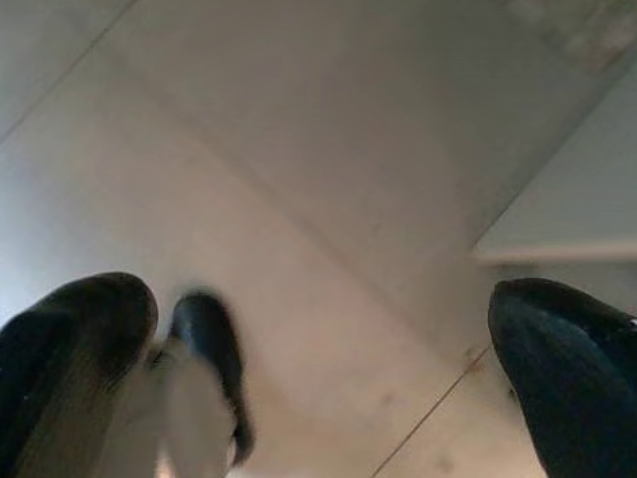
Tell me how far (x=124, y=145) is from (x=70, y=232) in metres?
0.12

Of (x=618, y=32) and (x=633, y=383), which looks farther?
(x=618, y=32)

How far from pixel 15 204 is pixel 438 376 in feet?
1.70

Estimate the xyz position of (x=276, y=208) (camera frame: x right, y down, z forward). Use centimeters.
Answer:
(-4.9, -3.4, 61.8)

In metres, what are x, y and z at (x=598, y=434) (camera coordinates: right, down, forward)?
(0.036, 0.025, 0.073)

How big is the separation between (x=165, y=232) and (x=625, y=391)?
58.0 cm

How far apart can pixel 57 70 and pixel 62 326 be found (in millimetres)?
629

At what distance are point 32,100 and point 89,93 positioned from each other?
0.07 metres

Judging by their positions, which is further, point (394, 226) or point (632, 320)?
point (394, 226)

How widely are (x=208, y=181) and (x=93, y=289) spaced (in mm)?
539

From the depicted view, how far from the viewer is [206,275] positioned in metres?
0.61

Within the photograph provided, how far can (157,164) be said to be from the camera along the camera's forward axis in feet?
2.00

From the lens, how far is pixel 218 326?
0.59 meters

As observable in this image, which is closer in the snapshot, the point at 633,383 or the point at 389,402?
the point at 633,383

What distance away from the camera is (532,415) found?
90 millimetres

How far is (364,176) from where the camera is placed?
623 millimetres

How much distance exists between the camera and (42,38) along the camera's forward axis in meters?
0.60

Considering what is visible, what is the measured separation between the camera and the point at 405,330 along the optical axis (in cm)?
62.2

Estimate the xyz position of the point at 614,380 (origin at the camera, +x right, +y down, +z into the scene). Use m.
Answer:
(0.036, 0.017, 0.069)

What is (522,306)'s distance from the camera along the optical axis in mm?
90

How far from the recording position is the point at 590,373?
7.3cm
